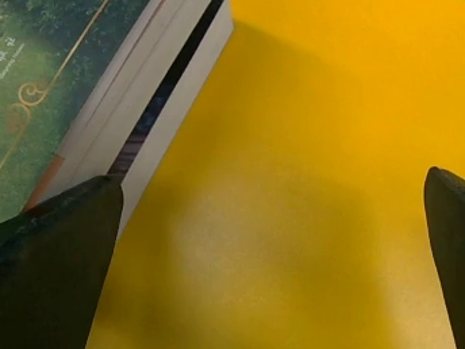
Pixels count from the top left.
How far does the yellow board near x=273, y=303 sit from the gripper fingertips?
Measured at the fingertips, my distance to the yellow board near x=273, y=303 is 5.4 cm.

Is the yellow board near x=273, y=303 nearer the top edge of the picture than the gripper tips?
No.

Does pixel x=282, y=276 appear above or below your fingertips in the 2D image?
Pixel x=282, y=276 appears below the fingertips in the 2D image.

